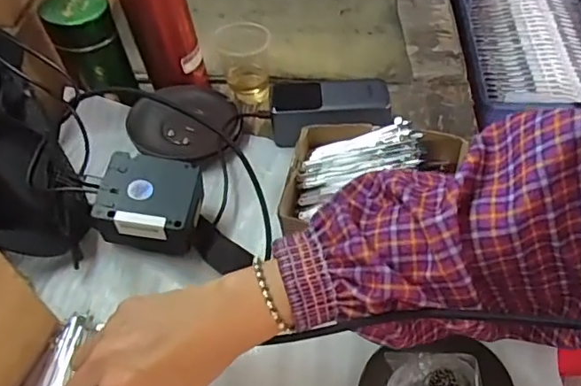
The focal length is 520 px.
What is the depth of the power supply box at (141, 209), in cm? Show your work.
Edges: (96, 194), (200, 213)
Actual size ≈ 9.7 cm
Apparent size = √((200 − 96)² + (213 − 194)²) = 106 px
Depth = focal length × actual size / apparent size = 520 × 9.7 / 106 = 47.6 cm
